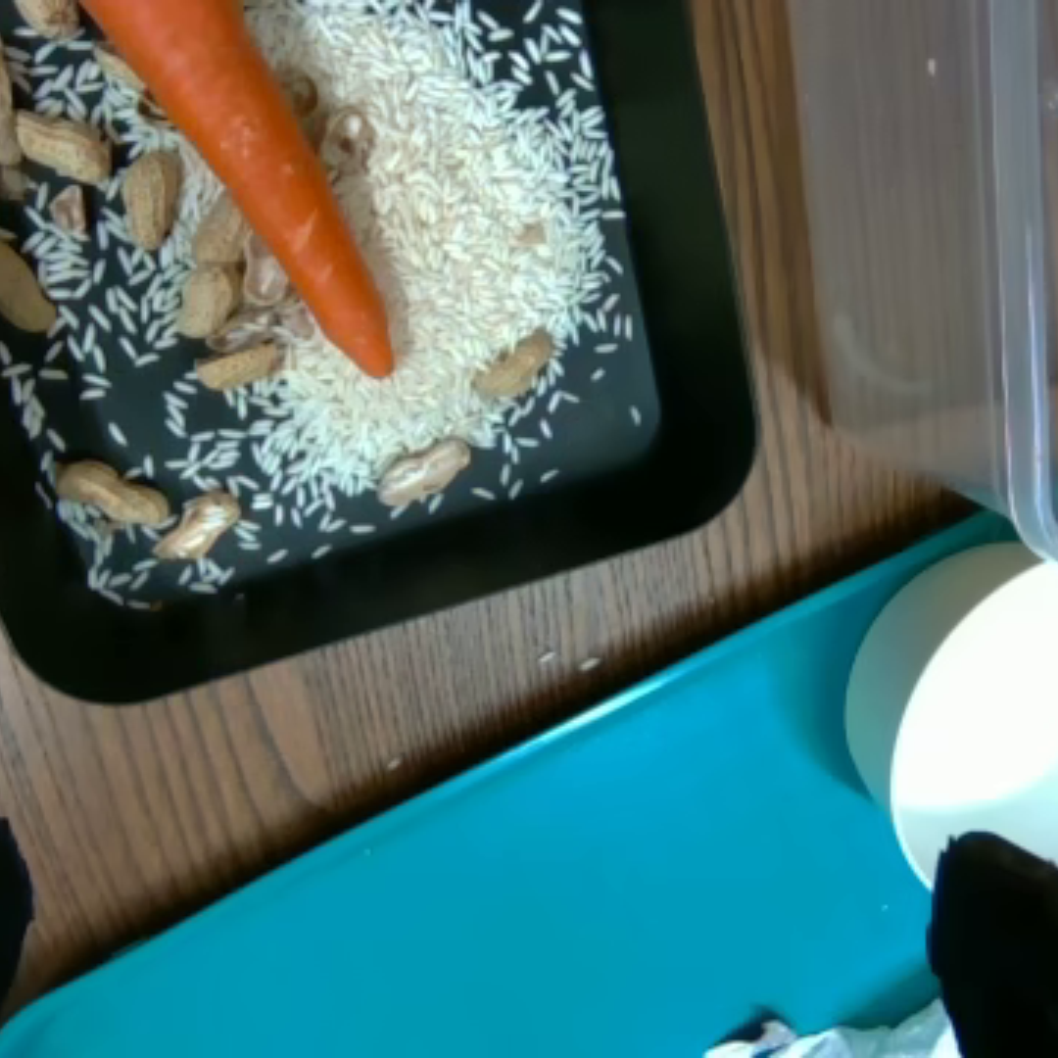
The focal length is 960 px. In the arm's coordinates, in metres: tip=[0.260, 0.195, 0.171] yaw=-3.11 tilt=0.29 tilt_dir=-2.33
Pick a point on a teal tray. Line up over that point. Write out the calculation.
Teal tray: at (645, 886)
Spot straight below the gripper: (348, 494)
Gap right in the picture ~ 0.094 m
Gap up in the picture ~ -0.135 m
Picture right, in the arm's axes = (cos(yaw), sin(yaw)) = (cos(-3.11), sin(-3.11)) = (-1.000, -0.032)
Picture up, in the arm's axes = (-sin(yaw), cos(yaw)) = (0.032, -1.000)
Move = gap right * picture right + gap up * picture up = 0.094 * (-1.000, -0.032) + (-0.135) * (0.032, -1.000) = (-0.098, 0.132) m
New position = tip + move = (0.260, 0.195) + (-0.098, 0.132) = (0.162, 0.327) m
Distance to move = sqrt((-0.098)**2 + 0.132**2) = 0.164 m
Lined up before the move (within 0.02 m)? 0.164 >= 0.02, so no
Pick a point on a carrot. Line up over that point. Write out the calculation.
Carrot: at (265, 177)
Spot straight below the gripper: (348, 494)
Gap right in the picture ~ -0.019 m
Gap up in the picture ~ 0.079 m
Picture right, in the arm's axes = (cos(yaw), sin(yaw)) = (cos(-3.11), sin(-3.11)) = (-1.000, -0.032)
Picture up, in the arm's axes = (-sin(yaw), cos(yaw)) = (0.032, -1.000)
Move = gap right * picture right + gap up * picture up = -0.019 * (-1.000, -0.032) + 0.079 * (0.032, -1.000) = (0.022, -0.078) m
New position = tip + move = (0.260, 0.195) + (0.022, -0.078) = (0.282, 0.117) m
Distance to move = sqrt(0.022**2 + (-0.078)**2) = 0.081 m
Lined up before the move (within 0.02 m)? 0.081 >= 0.02, so no
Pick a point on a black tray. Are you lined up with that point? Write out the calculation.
Black tray: at (116, 656)
Spot straight below the gripper: (348, 494)
Gap right in the picture ~ -0.061 m
Gap up in the picture ~ -0.036 m
Picture right, in the arm's axes = (cos(yaw), sin(yaw)) = (cos(-3.11), sin(-3.11)) = (-1.000, -0.032)
Picture up, in the arm's axes = (-sin(yaw), cos(yaw)) = (0.032, -1.000)
Move = gap right * picture right + gap up * picture up = -0.061 * (-1.000, -0.032) + (-0.036) * (0.032, -1.000) = (0.060, 0.038) m
New position = tip + move = (0.260, 0.195) + (0.060, 0.038) = (0.320, 0.233) m
Distance to move = sqrt(0.060**2 + 0.038**2) = 0.071 m
Lined up (within 0.02 m)? 0.071 >= 0.02, so no
